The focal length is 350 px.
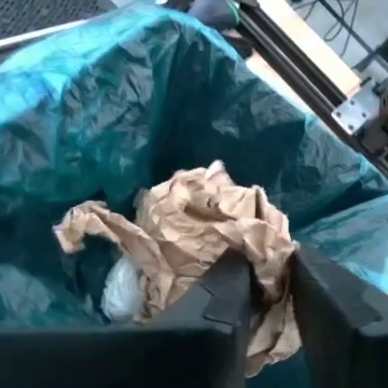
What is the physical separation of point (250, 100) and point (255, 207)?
0.13m

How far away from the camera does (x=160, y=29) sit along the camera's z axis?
0.21 m

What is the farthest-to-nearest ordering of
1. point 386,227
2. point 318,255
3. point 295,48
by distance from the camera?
point 295,48 > point 386,227 > point 318,255

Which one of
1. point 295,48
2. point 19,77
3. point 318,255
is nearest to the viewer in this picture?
point 318,255

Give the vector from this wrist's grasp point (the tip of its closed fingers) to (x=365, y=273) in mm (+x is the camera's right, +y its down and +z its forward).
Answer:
(68, 23, 73)

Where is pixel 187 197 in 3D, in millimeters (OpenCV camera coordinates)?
(-2, 1, 116)

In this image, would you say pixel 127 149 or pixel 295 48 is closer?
pixel 127 149

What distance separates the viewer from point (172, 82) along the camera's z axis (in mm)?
236

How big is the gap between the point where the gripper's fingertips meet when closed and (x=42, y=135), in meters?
0.12

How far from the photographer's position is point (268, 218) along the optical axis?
10.4 centimetres

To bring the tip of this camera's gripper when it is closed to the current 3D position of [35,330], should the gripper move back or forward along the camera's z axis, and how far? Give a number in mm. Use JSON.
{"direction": "back", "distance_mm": 70}

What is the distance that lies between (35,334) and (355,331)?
0.05m

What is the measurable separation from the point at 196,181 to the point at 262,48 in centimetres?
58.0

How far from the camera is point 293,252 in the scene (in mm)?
94

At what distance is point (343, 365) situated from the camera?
0.203 ft

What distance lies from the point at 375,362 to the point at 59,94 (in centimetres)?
16.2

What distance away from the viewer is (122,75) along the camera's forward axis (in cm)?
19.7

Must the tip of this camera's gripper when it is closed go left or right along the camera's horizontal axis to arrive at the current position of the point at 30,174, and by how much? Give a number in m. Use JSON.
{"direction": "left", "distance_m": 0.098}

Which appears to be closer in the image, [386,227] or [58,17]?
[386,227]

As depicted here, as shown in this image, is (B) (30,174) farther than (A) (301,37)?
No

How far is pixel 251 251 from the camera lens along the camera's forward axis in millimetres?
92

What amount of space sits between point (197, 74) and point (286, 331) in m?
0.18

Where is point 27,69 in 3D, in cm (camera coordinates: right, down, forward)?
(-7.4, -5.6, 16.7)

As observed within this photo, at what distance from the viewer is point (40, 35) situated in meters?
0.47

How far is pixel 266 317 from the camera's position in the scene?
9.5 cm

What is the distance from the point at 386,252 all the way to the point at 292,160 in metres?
0.08

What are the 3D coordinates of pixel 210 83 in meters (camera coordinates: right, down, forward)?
(0.012, -0.073, 0.231)
